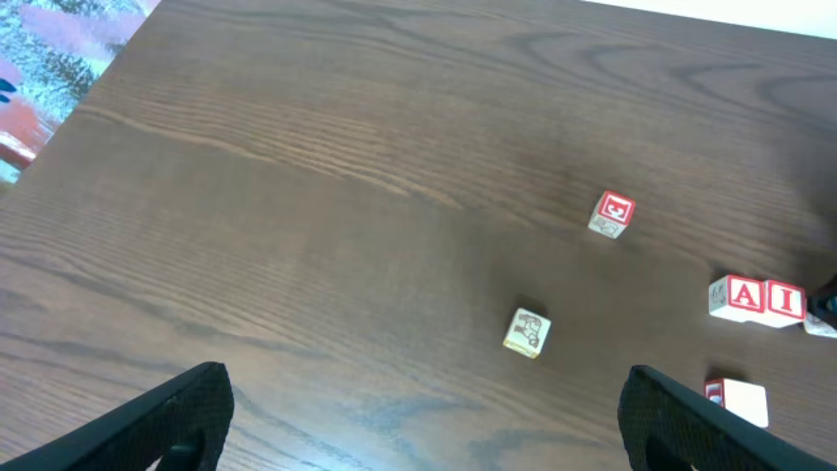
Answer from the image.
(1) Distance, please: fingertips to the plain white block at <739, 397>.
Solution: 35.9 cm.
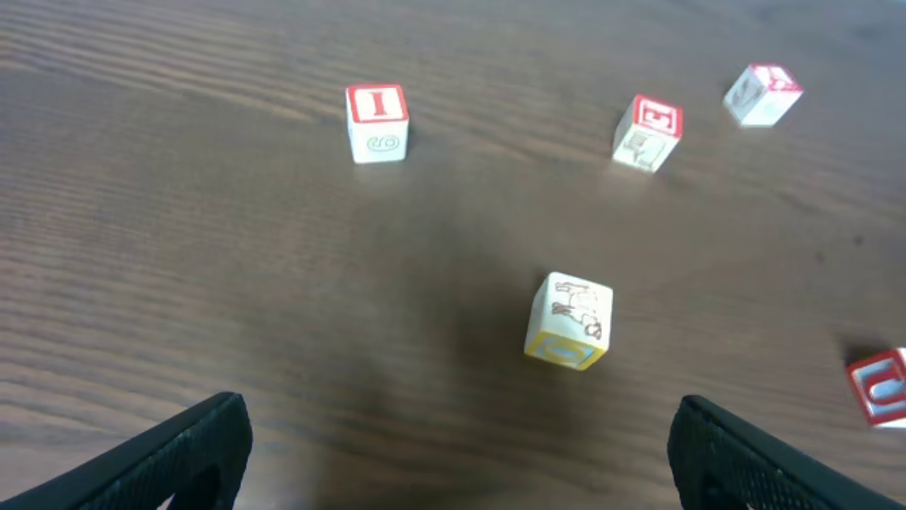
(2) Distance, please: fingertips to the plain white block at <766, 91>.
Solution: 33.7 cm.
